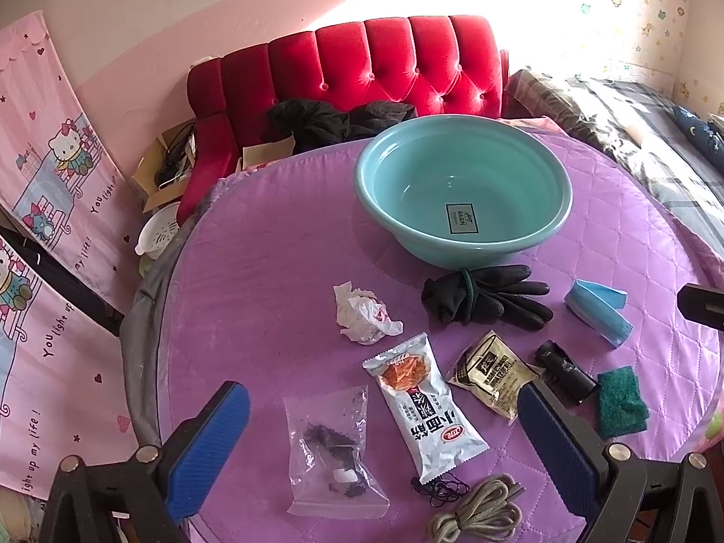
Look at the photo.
Query: How broad is the white snack packet near (364, 317)? A rough figure will do.
Result: 8 centimeters
Query: Estimate how far from the lens the blue face mask is. A rough figure will do.
Result: 31 centimeters
Query: Identify whichever of the teal basin and the tan packet near (486, 369) lies farther from the camera.
Result: The teal basin
Query: what depth is the white snack pack near (440, 438) at
A rough figure will do.
Result: 28 centimeters
